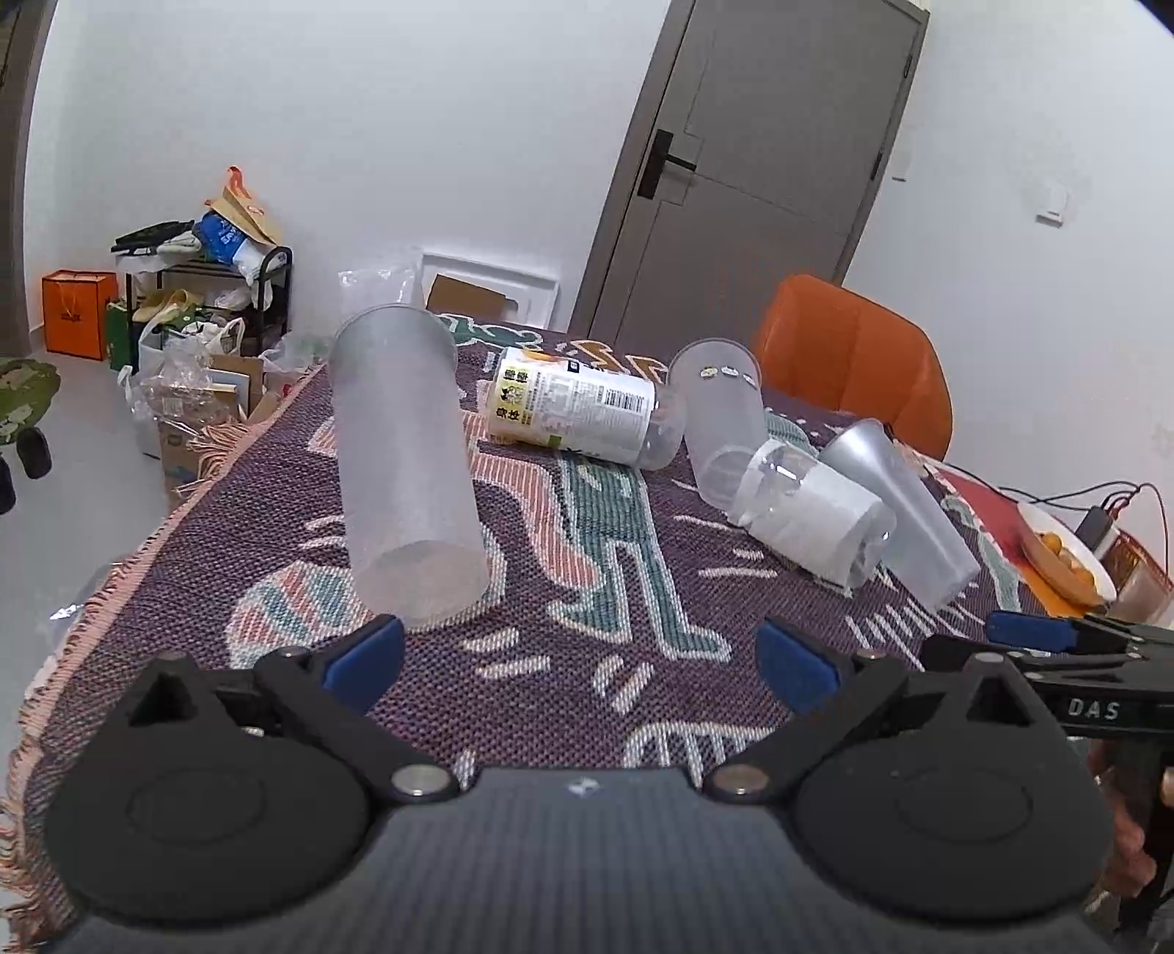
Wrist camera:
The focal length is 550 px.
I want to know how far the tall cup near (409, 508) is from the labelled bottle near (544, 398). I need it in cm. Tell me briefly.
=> That's roughly 15.4cm.
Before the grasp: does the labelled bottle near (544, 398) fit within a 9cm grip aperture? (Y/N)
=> Y
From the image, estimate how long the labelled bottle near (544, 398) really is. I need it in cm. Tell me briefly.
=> around 13.2cm
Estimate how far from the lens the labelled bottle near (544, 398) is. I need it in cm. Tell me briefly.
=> Approximately 34.0cm.
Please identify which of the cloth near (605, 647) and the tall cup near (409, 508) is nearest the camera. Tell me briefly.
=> The closer one is the tall cup.
